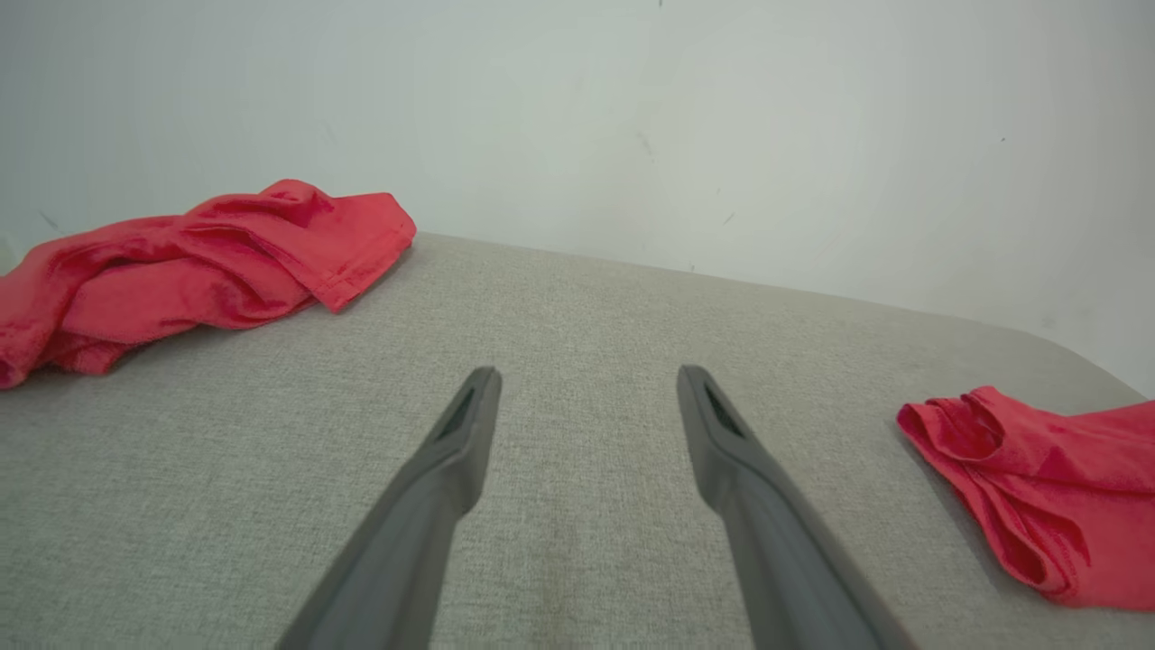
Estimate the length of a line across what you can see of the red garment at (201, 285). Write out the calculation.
True span: about 6.0 cm
Edges: (183, 215), (212, 325)
Apparent span = sqrt((212 - 183)^2 + (325 - 215)^2) = 114 px
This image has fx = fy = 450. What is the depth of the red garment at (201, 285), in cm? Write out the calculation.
Distance from the camera = focal length * true span / apparent span = 450 * 6.0 / 114 = 23.7 cm
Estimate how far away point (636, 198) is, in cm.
67.3
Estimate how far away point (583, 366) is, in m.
0.27
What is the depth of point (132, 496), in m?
0.16
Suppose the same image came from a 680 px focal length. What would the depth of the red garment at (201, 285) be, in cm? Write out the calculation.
Distance from the camera = focal length * true span / apparent span = 680 * 6.0 / 114 = 35.8 cm
